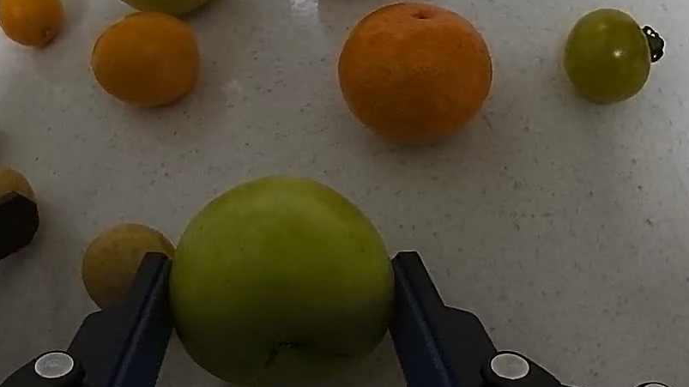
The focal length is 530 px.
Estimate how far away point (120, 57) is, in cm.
17.1
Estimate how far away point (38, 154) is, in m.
0.19
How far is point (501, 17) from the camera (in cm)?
17.4
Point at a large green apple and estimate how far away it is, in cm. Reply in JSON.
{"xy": [280, 292], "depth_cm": 9.6}
